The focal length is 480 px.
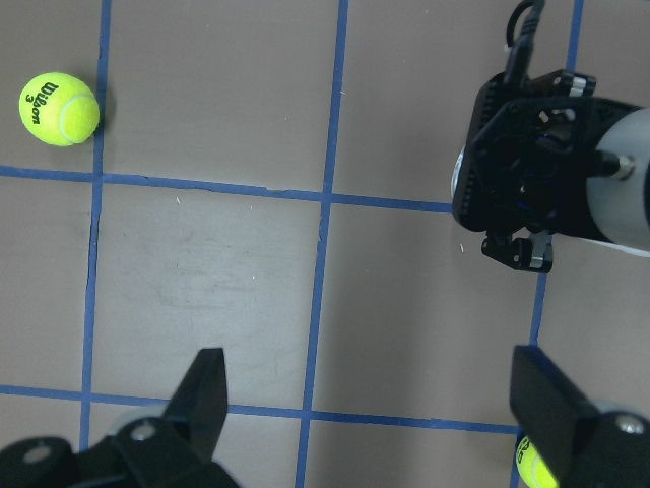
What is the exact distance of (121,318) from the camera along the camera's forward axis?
50.6 centimetres

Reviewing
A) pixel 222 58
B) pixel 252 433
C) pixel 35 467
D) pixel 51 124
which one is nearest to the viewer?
pixel 35 467

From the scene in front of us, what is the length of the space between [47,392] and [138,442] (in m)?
0.511

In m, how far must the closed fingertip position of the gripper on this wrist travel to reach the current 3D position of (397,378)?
0.380

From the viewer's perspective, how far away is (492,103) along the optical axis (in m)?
0.296

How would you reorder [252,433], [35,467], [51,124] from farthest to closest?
[252,433] → [51,124] → [35,467]

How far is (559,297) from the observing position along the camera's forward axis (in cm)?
51.5

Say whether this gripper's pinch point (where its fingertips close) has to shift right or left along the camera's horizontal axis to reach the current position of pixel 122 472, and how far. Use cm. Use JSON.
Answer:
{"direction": "left", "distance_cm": 5.1}

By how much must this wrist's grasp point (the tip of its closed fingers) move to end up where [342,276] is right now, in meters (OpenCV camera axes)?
(-0.001, -0.002, 0.348)

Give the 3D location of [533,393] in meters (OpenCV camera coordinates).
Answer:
(0.054, 0.041, 0.127)

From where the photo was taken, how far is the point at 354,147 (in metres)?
0.495

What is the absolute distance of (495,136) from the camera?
10.10 inches

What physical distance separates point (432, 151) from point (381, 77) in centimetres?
9.3

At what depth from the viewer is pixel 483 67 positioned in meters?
0.490

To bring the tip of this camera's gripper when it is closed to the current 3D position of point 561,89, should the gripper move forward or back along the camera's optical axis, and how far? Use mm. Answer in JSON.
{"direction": "forward", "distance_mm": 126}

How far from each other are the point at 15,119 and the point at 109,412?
0.322 metres

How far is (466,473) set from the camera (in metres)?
0.530

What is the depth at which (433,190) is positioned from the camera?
0.500 meters

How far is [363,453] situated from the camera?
525mm

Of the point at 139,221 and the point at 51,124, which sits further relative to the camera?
the point at 139,221

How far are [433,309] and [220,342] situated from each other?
0.231m

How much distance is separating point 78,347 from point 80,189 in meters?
0.168

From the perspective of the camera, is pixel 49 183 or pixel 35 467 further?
pixel 49 183

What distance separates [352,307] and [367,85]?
0.232 meters

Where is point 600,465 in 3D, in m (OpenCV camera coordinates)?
(0.047, 0.039, 0.082)

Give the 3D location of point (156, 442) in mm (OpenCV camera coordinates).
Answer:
(-36, 40, 96)

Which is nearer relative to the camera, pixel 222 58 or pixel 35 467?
pixel 35 467
